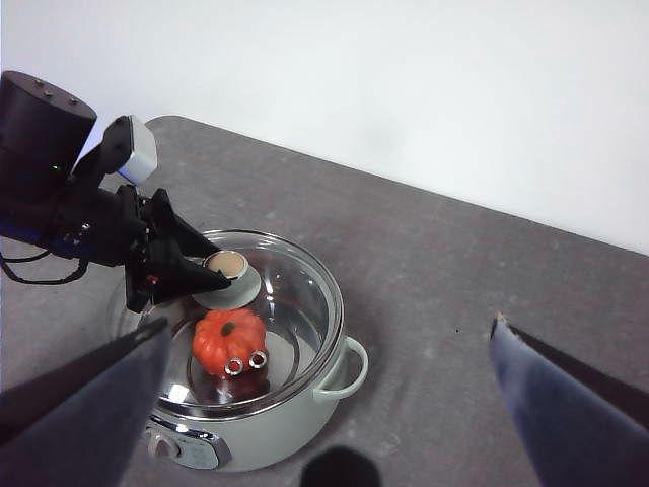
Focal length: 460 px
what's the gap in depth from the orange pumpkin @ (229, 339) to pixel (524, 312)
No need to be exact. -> 16 centimetres.
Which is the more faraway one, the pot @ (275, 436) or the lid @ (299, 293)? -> The lid.
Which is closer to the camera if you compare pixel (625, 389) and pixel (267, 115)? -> Pixel (625, 389).
